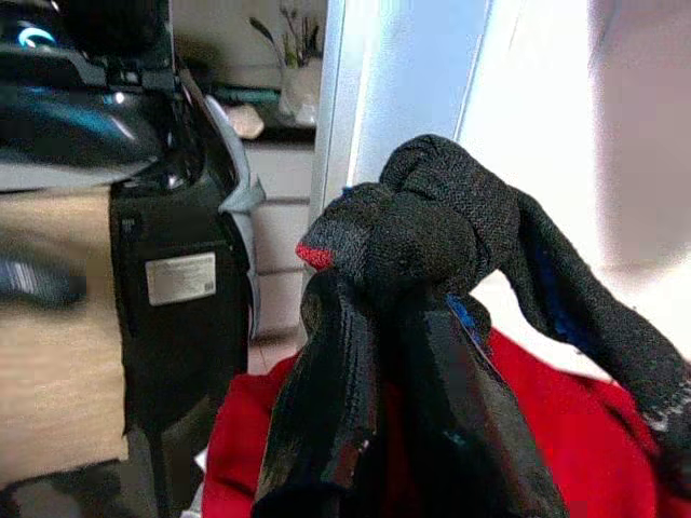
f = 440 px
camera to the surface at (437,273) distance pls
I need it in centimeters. 8.8 cm.
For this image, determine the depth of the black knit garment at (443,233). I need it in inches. 3.6 in.
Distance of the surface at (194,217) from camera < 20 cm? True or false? False.
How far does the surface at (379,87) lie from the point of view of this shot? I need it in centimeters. 31.6 cm.
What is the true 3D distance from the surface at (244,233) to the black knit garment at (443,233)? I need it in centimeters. 38.0 cm.
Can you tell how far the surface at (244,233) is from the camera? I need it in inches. 17.8 in.
